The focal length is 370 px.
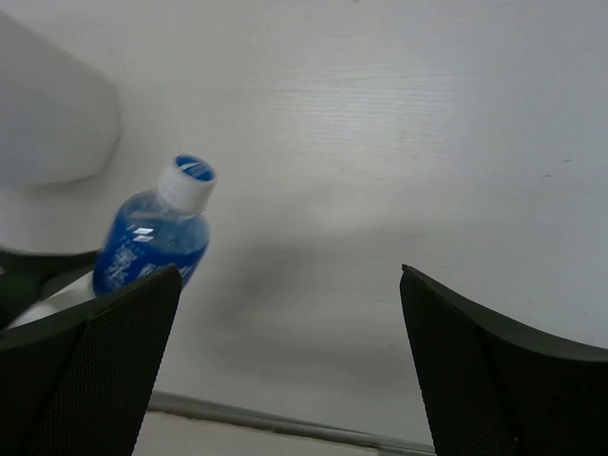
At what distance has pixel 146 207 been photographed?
0.233 meters

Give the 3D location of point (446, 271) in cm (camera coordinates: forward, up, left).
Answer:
(39.2, -4.0, -15.0)

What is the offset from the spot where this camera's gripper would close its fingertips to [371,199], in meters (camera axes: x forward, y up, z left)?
(0.255, 0.053, -0.080)

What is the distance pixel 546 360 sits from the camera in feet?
0.203

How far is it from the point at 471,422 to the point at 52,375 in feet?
0.306

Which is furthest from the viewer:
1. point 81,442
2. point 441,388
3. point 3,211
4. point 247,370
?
point 3,211

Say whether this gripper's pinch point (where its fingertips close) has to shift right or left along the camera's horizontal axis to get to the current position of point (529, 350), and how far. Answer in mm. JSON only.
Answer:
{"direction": "right", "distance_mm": 49}

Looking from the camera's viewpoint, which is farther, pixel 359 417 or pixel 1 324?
pixel 359 417

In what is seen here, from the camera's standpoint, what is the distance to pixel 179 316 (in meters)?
0.474

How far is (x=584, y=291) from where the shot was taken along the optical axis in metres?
0.363

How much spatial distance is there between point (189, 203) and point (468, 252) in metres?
0.289

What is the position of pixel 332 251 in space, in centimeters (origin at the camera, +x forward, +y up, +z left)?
(41.9, -2.0, -3.1)

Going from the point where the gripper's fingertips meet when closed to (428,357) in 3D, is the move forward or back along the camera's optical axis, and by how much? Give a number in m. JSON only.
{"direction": "back", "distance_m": 0.034}

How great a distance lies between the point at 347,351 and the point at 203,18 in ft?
1.387

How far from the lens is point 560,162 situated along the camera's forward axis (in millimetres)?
359

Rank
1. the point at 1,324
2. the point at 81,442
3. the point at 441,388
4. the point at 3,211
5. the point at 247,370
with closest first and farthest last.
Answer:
the point at 81,442 < the point at 441,388 < the point at 1,324 < the point at 247,370 < the point at 3,211

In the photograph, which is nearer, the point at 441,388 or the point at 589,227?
the point at 441,388

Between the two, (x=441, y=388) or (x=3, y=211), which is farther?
(x=3, y=211)

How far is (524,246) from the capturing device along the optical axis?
372mm

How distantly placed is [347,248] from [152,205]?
0.766 feet

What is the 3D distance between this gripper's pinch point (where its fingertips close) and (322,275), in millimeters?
278

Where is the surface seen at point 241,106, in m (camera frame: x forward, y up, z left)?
(0.432, 0.148, 0.073)

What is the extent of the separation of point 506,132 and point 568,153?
0.060 metres

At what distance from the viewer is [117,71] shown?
46.8 cm

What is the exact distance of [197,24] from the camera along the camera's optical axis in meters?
0.437

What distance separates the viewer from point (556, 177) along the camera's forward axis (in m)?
0.361

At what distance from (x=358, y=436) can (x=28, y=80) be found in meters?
0.503
